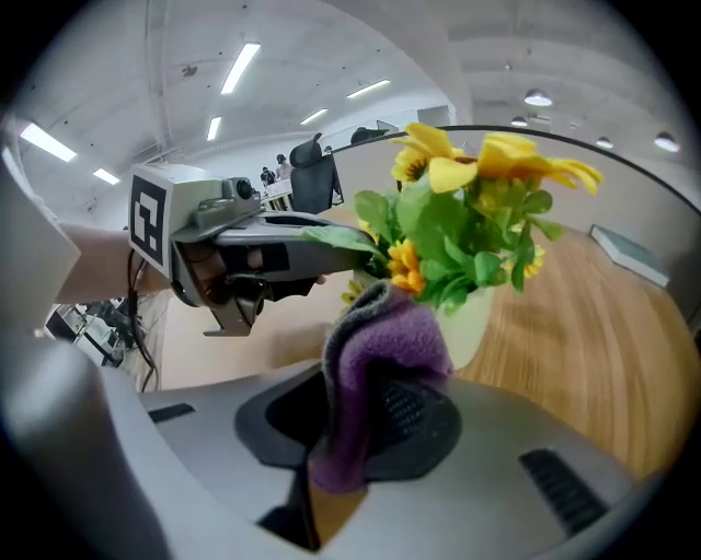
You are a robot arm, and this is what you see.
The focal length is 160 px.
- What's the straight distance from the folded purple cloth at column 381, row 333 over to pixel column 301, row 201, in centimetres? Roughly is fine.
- approx. 118 cm
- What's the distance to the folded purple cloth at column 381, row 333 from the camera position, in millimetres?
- approx. 81 mm
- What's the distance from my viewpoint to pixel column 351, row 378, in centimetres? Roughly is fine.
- approx. 8 cm
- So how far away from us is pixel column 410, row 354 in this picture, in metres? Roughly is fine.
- approx. 0.08 m
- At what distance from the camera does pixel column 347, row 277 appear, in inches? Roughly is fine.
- approx. 10 in
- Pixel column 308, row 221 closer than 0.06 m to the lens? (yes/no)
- no
